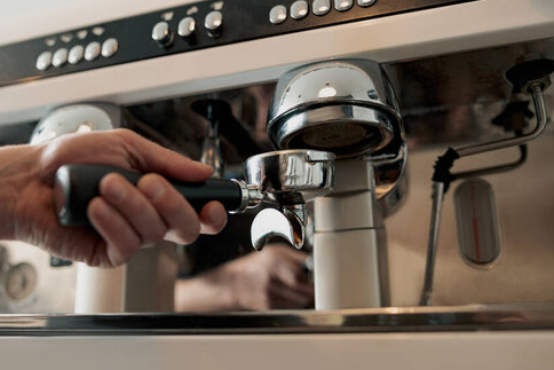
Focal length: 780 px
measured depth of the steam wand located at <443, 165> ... 76.8 centimetres
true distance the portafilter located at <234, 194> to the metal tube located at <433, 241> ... 30.1 centimetres
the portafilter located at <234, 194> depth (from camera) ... 54.3 centimetres
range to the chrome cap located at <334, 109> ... 63.8 centimetres
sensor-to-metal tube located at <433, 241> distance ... 76.6 centimetres
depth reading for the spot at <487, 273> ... 84.2 centimetres
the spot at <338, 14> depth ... 68.7 centimetres
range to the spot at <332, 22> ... 68.8 centimetres
